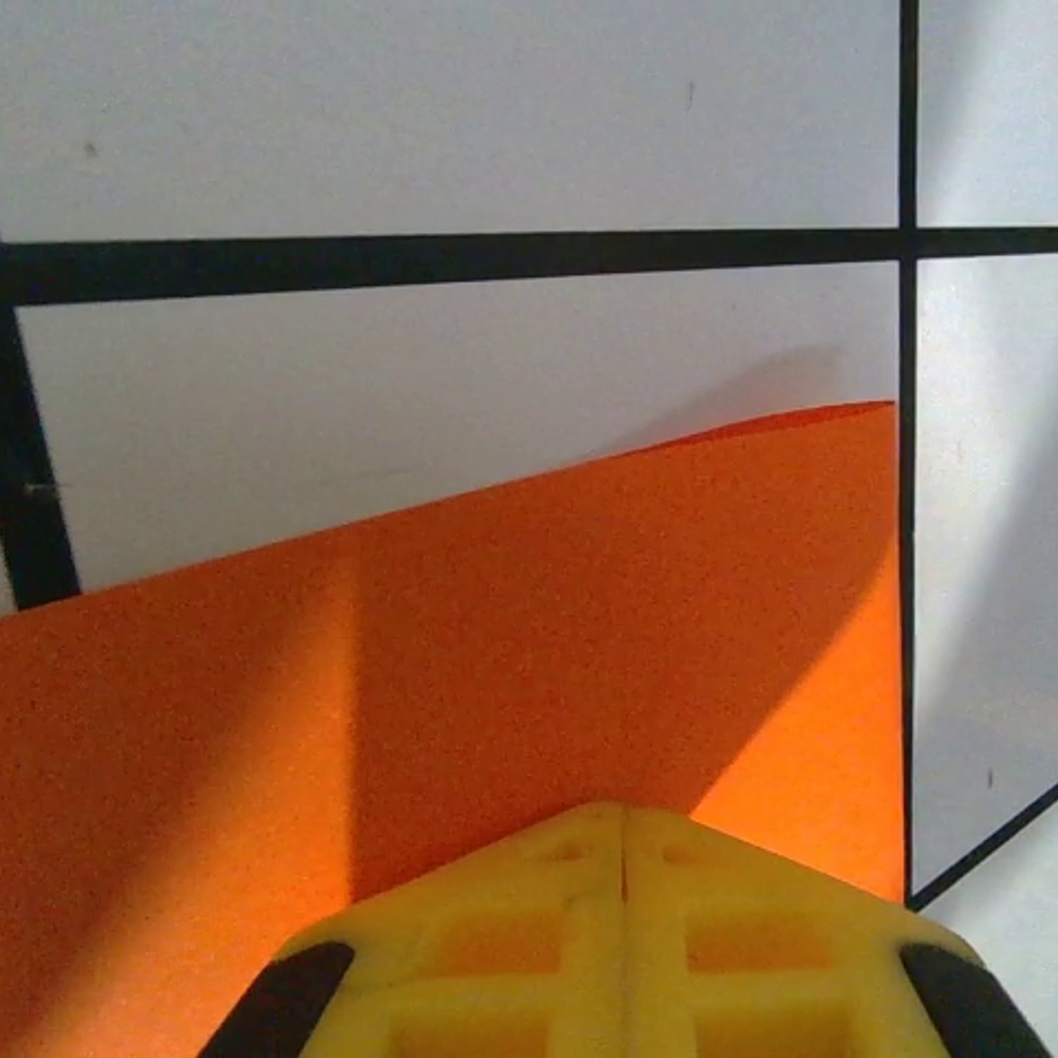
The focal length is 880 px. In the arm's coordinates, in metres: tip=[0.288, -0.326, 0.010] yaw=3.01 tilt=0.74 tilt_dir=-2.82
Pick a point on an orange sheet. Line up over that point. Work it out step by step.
Orange sheet: pixel (159, 772)
Going straight down, the gripper lands at: (606, 847)
Gap right in the image ≈ -0.043 m
Gap up in the image ≈ 0.021 m
Image right, in the arm's axes = (cos(yaw), sin(yaw)) = (cos(3.01), sin(3.01)) = (-0.991, 0.131)
Image up, in the arm's axes = (-sin(yaw), cos(yaw)) = (-0.131, -0.991)
Move = gap right × image right + gap up × image up = -0.043 × (-0.991, 0.131) + 0.021 × (-0.131, -0.991) = (0.040, -0.026) m
Target = tip + move = (0.288, -0.326) + (0.040, -0.026) = (0.328, -0.352) m
Distance to move = √(0.040² + (-0.026)²) = 0.048 m
Lined up to begin with (within 0.02 m)? 0.048 ≥ 0.02, so no
